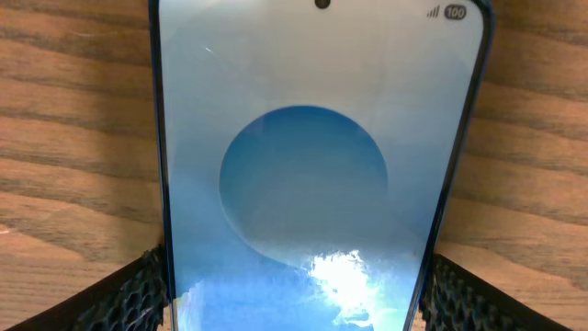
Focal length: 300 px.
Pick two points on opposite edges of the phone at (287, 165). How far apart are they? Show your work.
True size ≈ 7.7 cm
Opposite edges: (160, 165), (455, 165)
Size in pixels = 455 - 160 = 295 px
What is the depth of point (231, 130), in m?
0.072
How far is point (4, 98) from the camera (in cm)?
7.8
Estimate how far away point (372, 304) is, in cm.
9.0
